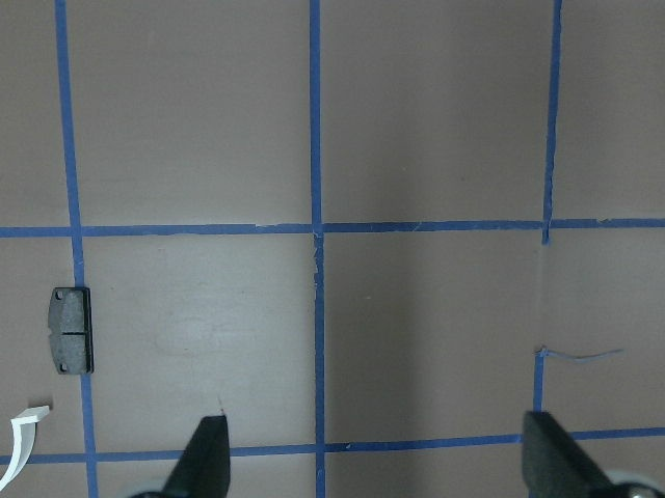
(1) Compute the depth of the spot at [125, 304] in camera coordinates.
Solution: About 48.9 cm.
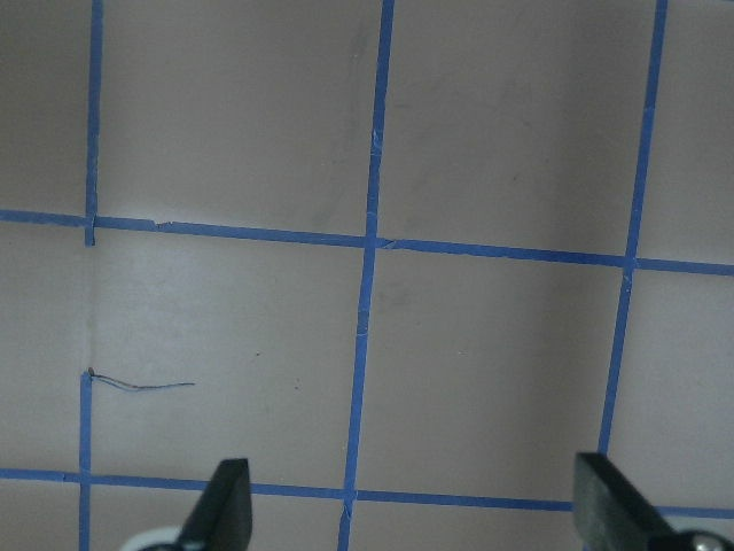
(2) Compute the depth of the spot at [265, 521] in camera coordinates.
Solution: About 50.6 cm.
